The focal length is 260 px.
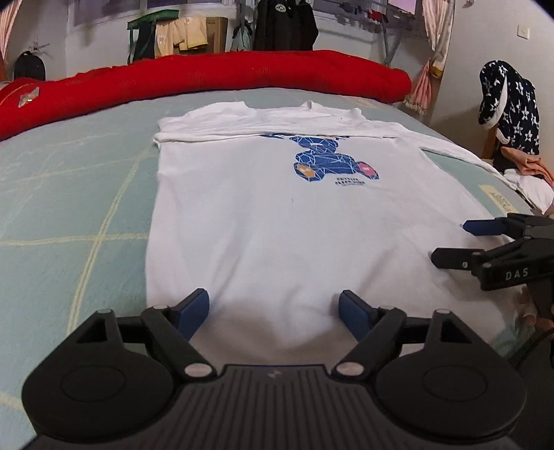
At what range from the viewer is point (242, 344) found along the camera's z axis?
0.123m

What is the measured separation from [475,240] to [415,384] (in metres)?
0.241

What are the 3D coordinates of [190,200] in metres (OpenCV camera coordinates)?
(-0.071, -0.028, 0.207)

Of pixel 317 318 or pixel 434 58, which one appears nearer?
pixel 317 318

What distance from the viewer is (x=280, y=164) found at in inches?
10.44

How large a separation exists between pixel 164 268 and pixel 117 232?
63 millimetres

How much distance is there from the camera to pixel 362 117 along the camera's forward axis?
0.467 m

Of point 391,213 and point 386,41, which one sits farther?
point 386,41

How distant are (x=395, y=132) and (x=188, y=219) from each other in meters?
0.452

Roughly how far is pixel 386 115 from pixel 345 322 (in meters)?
0.653

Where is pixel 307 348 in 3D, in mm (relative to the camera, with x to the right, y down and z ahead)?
(17, 60, 124)

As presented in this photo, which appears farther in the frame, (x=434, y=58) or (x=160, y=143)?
(x=434, y=58)

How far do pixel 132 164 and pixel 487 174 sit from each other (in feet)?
2.113

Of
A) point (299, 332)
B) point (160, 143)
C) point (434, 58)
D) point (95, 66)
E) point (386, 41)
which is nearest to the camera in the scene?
point (299, 332)

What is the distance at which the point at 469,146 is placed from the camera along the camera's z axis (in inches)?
47.92

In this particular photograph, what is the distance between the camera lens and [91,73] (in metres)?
0.554

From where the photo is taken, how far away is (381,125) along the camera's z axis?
0.462 meters

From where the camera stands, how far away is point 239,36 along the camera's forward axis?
1.445 meters

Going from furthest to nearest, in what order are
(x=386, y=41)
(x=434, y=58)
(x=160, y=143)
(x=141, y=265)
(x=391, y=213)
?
(x=386, y=41), (x=434, y=58), (x=160, y=143), (x=391, y=213), (x=141, y=265)

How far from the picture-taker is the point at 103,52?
1.425 meters

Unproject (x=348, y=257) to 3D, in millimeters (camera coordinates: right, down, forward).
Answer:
(52, 17, 175)

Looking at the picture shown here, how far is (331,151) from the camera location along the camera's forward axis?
31.1 centimetres

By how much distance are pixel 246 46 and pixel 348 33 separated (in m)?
1.211
